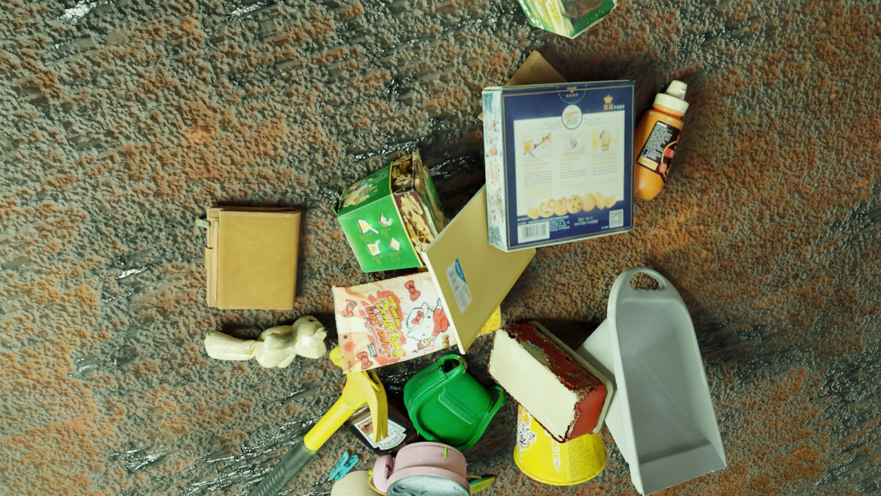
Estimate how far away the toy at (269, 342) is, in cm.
80.1
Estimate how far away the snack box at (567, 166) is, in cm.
73.8
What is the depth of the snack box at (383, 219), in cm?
73.9
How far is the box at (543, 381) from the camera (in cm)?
84.2
